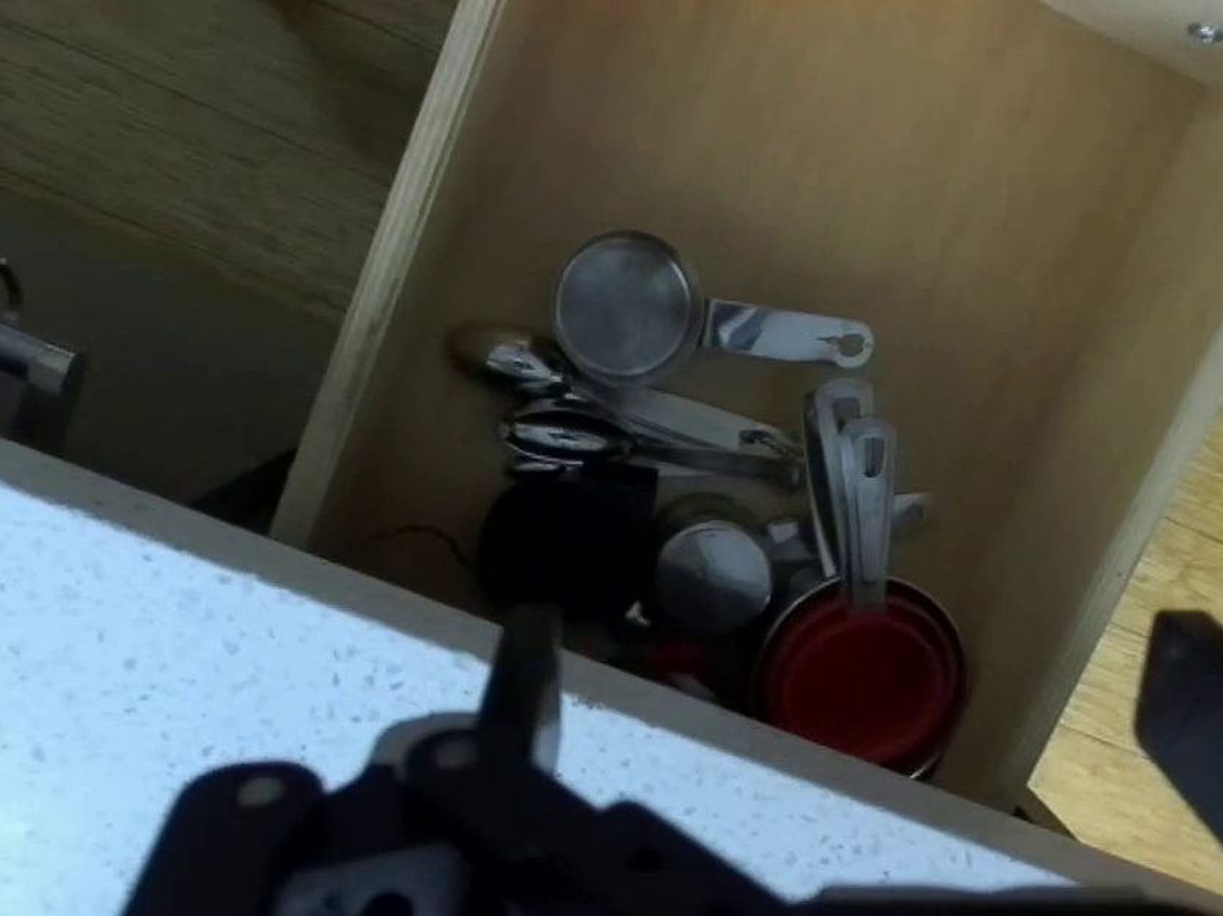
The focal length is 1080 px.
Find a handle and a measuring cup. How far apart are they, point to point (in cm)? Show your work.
Handle: at (749, 329), depth ≈ 38.4 cm
Measuring cup: at (638, 318), depth ≈ 39.3 cm
Offset across the image ≈ 4.0 cm
Depth offset = 39.3 - 38.4 = 0.9 cm
Straight-line distance = √(offset across the image² + depth offset²) = √(4.0² + 0.9²) = 4.1 cm
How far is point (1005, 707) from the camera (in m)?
0.39
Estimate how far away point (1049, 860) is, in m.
0.31
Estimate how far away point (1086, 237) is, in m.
0.41
